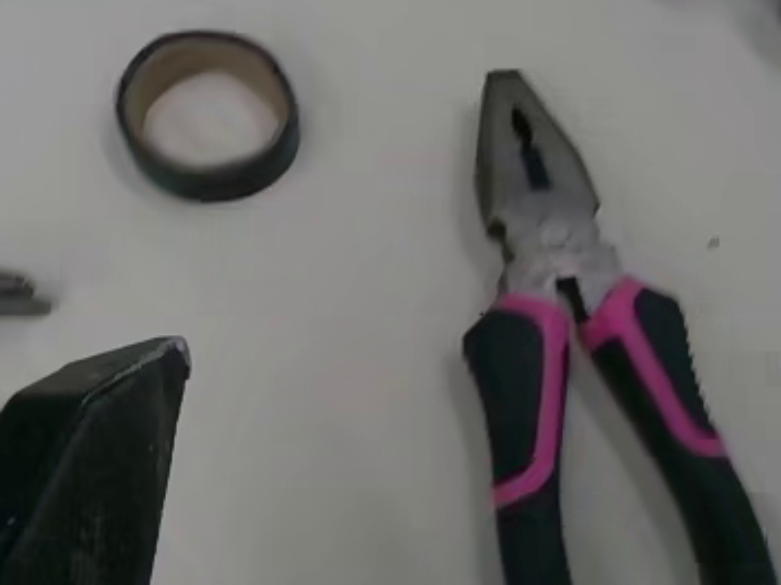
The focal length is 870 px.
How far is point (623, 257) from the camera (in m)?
0.20
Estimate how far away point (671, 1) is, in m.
0.24
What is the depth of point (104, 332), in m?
0.20
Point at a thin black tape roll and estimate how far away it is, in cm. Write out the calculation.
Position in the image: (188, 54)
Edges: (118, 117), (298, 117)
Apparent size = 298 − 118 = 180 px
Real size ≈ 4.2 cm
Distance from the camera = focal length × real size / apparent size = 870 × 4.2 / 180 = 20.3 cm
